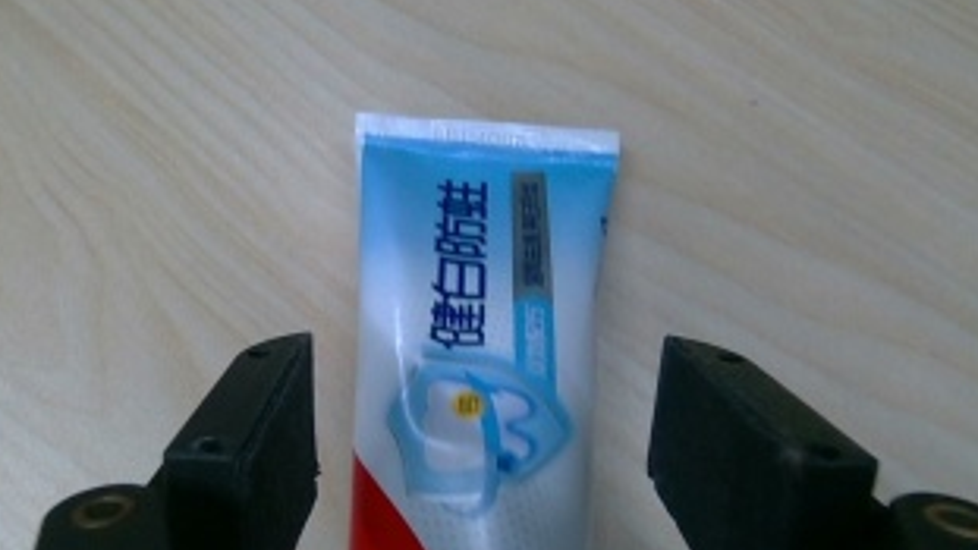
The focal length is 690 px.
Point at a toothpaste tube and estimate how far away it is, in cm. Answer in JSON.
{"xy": [485, 193], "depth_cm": 14.4}
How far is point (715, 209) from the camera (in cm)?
15.4
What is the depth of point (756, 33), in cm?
16.8
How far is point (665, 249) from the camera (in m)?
0.15
